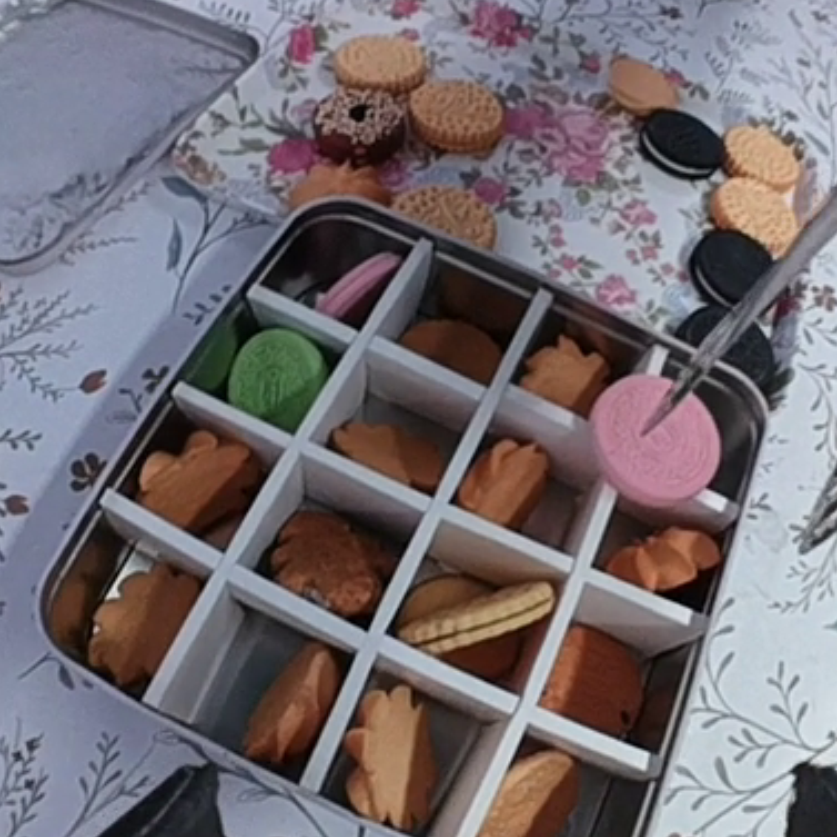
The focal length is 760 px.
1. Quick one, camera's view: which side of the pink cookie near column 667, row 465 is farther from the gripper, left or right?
right
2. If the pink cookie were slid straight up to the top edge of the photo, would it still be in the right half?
yes
